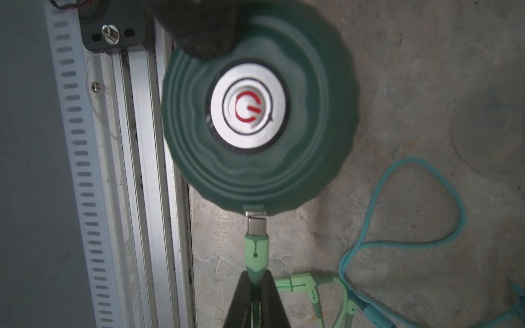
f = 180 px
end effector tip to the red power symbol at (247,110) distance (m) ... 0.078
